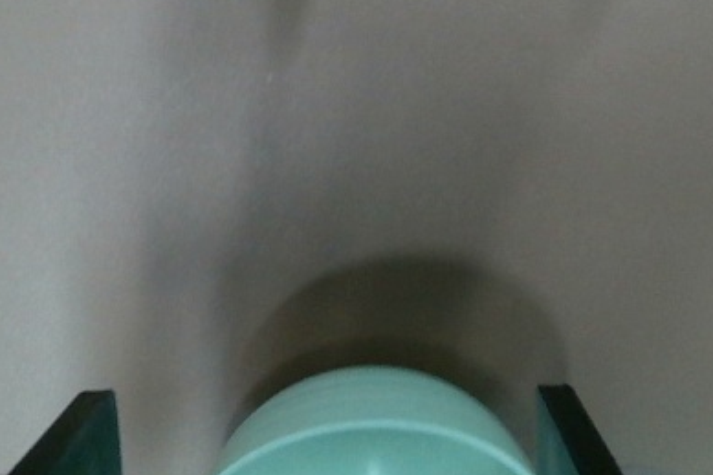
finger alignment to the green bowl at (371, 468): right by 0.009 meters; down by 0.086 meters
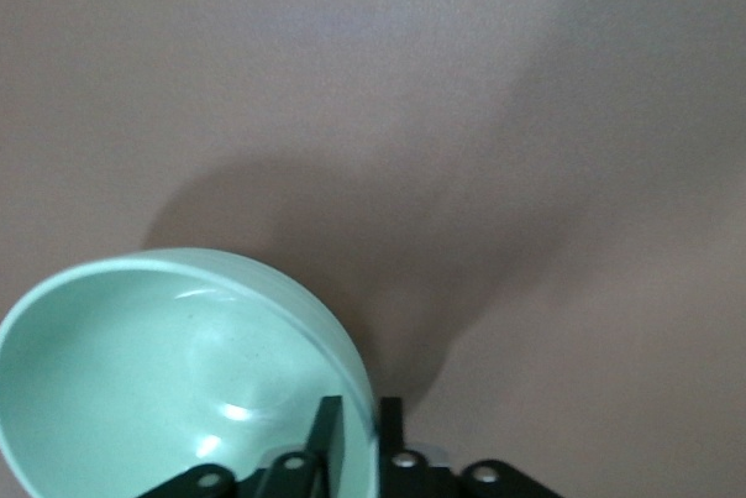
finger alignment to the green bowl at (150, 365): left by 0.083 meters; up by 0.012 meters
